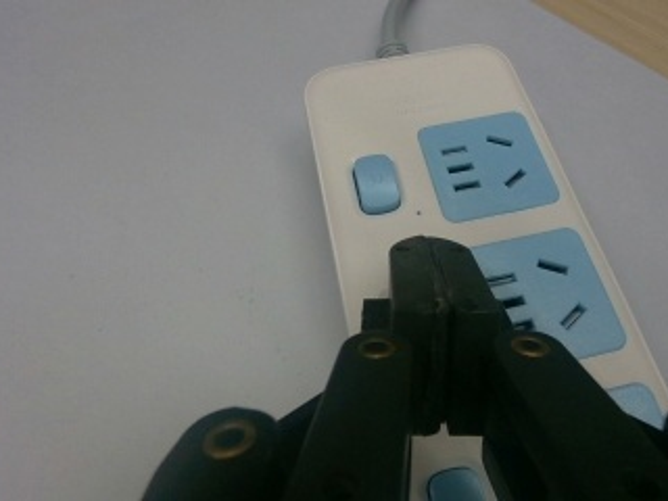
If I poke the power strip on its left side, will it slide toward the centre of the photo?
No
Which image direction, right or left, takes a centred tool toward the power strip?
Right
